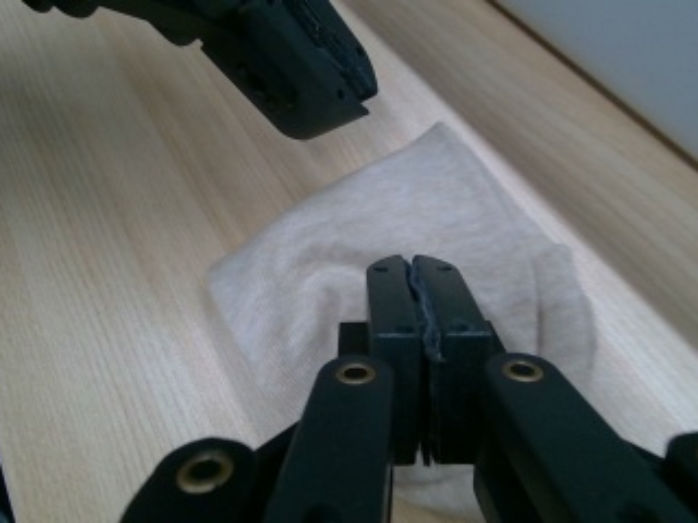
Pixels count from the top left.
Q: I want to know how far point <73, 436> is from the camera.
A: 13.6 cm
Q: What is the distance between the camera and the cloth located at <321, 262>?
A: 13.0 cm
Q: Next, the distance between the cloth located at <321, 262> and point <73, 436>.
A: 8.6 cm
